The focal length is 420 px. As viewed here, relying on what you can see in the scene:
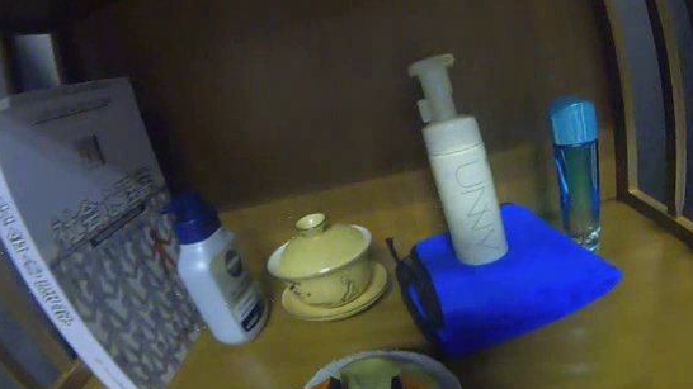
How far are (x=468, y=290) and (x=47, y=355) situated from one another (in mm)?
341

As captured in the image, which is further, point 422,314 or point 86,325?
point 422,314

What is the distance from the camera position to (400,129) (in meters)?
0.36

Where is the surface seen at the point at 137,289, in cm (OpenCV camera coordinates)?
(-15.2, 7.7, 26.7)

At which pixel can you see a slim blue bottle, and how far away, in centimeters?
(578, 171), 27.0 centimeters

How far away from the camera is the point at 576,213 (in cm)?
29.1

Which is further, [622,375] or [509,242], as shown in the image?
[509,242]

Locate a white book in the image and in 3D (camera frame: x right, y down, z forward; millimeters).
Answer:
(84, 233), at (-171, 28, 231)

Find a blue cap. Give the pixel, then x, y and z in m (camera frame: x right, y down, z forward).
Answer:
[193, 219], at (-0.105, 0.019, 0.272)

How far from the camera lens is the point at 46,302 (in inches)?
8.04

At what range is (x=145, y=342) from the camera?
0.26 meters

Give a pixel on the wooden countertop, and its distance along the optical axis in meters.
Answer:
(656, 369), 0.162 meters

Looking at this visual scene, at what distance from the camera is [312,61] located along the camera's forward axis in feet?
1.13

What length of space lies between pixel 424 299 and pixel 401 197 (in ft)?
0.44

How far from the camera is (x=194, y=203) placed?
10.90 inches

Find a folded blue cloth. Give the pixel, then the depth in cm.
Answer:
[512,278], 26.7 cm

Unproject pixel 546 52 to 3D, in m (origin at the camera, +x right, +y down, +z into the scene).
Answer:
(0.178, -0.149, 0.324)

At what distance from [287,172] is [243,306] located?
0.15 meters

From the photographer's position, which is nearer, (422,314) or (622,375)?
(622,375)

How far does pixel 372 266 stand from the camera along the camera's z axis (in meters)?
0.33

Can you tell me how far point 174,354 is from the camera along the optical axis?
28.3cm

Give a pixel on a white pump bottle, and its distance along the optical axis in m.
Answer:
[465, 190], 0.292 m

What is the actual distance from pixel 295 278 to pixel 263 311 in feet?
0.21
